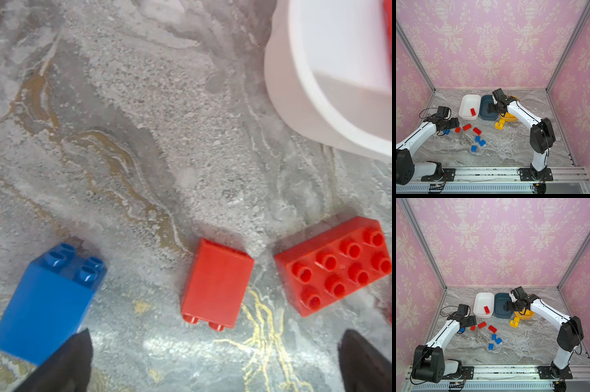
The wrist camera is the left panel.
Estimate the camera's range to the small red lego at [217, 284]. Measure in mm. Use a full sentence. The small red lego at [217, 284] has a depth from the camera of 164 mm.
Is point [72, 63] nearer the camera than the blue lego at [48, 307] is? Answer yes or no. No
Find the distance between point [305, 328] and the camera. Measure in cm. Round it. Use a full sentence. The estimated depth of point [305, 328] from the camera is 19 cm.
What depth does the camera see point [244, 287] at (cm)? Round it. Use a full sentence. From the viewpoint of this photo, point [244, 287] is 17 cm away.
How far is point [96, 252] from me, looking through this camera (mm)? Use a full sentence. The range from the camera to point [96, 252] is 172 mm.
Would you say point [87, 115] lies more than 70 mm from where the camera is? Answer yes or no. Yes
